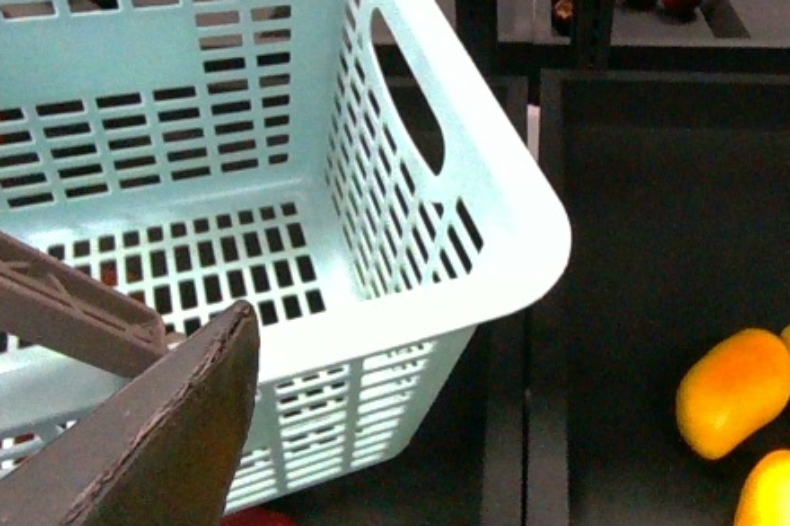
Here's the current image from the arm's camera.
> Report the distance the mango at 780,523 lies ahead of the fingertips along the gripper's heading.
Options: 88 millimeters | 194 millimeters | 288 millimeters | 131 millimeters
194 millimeters
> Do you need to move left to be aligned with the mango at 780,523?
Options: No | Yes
No
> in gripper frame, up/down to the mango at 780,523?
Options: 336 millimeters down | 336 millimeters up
336 millimeters down
